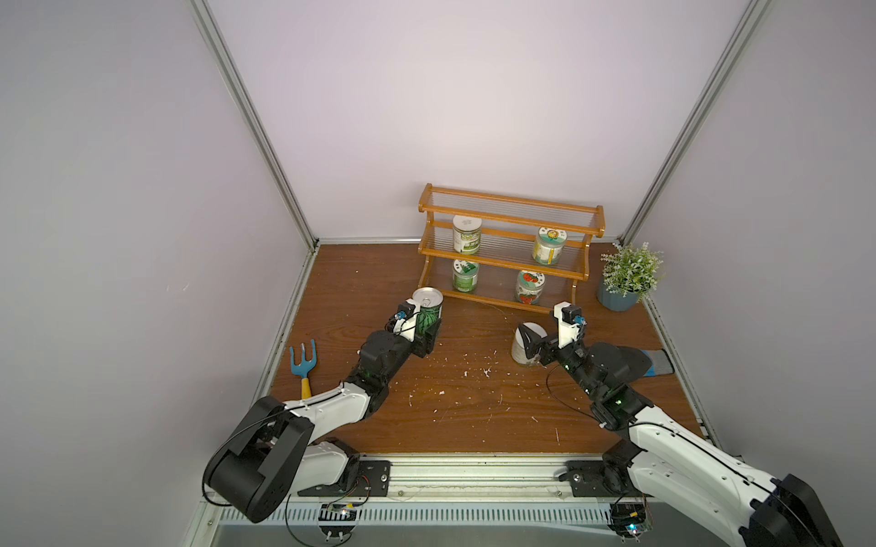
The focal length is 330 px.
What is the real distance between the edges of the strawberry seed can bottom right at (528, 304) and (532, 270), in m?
0.11
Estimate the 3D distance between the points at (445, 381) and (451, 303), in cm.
25.4
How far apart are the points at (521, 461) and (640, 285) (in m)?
0.55
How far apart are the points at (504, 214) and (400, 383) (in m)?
0.54
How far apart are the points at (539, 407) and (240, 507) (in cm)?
66.6
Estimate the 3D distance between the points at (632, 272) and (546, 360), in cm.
40.4
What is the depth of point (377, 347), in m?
0.66
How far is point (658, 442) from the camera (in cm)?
53.1
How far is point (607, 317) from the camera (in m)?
1.03
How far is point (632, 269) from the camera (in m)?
0.91
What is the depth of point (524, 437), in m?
0.80
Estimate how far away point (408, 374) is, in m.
0.91
